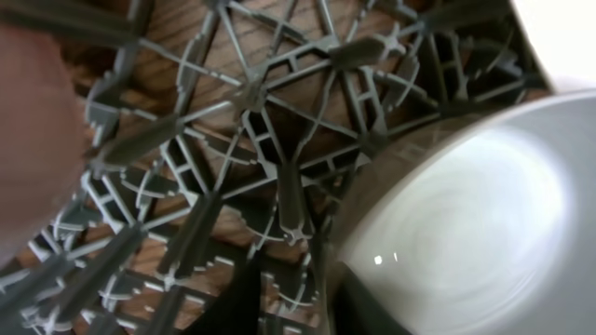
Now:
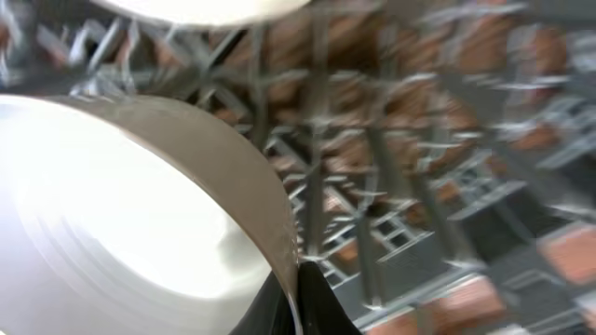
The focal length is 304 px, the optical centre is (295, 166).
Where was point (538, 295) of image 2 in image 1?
out of view
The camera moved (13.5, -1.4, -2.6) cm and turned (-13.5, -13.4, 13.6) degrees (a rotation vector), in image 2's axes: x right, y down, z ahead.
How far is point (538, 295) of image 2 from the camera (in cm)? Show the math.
In image 1: out of view, so can't triangulate
Depth by eye: about 16.8 cm
